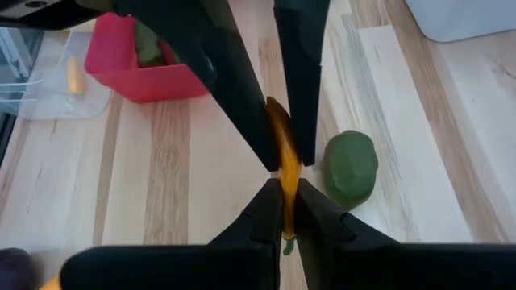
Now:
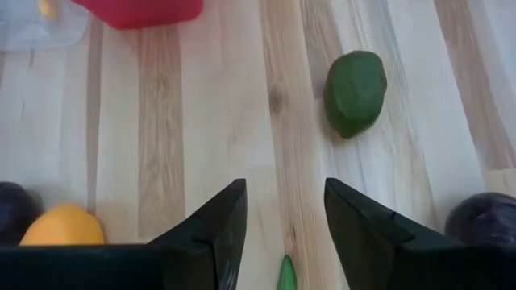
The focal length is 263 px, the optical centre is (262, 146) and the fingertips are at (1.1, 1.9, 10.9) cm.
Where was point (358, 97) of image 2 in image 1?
[352, 176]
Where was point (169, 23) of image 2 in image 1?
[182, 98]
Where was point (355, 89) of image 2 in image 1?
[350, 167]
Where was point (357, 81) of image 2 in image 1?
[351, 161]
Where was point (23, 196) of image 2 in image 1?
[27, 263]
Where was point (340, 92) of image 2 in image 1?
[336, 170]
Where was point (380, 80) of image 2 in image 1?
[372, 161]
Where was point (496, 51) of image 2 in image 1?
[474, 132]
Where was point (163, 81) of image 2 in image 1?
[172, 150]
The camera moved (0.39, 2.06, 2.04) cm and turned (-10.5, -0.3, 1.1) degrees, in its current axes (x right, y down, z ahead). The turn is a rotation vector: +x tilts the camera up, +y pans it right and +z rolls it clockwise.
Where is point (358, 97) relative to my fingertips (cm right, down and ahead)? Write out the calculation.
Match in image 1: (352, 176)
Lens distortion: small
With the camera's turn undone = (352, 176) rotated by (10.5, 0.3, -1.1) degrees = (353, 126)
Shift in y = 126 - 97 = 29 px
Pixels from centre = 126 - 146 = -20 px
Depth = (focal length * move down - pixels from centre * move ahead) / shift = (263 * 2.06 - (-20) * 2.04) / 29 = (541.78 - (-40.8)) / 29 = 582.58 / 29 = 20.1 cm
Right of the camera = (x - centre x) * depth / focal length = (358 - 262) * 20.1 / 263 = 7.3 cm
Down from the camera = (y - centre y) * depth / focal length = (97 - 146) * 20.1 / 263 = -3.7 cm
Offset = (right, down, depth) - fingertips = (7.3, -3.7, 20.1) - (1.1, 1.9, 10.9) = (6.2, -5.6, 9.2) cm
Between the fingers? no
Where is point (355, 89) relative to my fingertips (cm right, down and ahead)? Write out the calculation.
Match in image 1: (350, 167)
Lens distortion: small
With the camera's turn undone = (350, 167) rotated by (10.5, 0.3, -1.1) degrees = (352, 117)
Shift in y = 117 - 89 = 28 px
Pixels from centre = 117 - 146 = -29 px
Depth = (focal length * move down - pixels from centre * move ahead) / shift = (263 * 2.06 - (-29) * 2.04) / 28 = (541.78 - (-59.16)) / 28 = 600.94 / 28 = 21.5 cm
Right of the camera = (x - centre x) * depth / focal length = (355 - 262) * 21.5 / 263 = 7.6 cm
Down from the camera = (y - centre y) * depth / focal length = (89 - 146) * 21.5 / 263 = -4.7 cm
Offset = (right, down, depth) - fingertips = (7.6, -4.7, 21.5) - (1.1, 1.9, 10.9) = (6.5, -6.6, 10.6) cm
Between the fingers? no
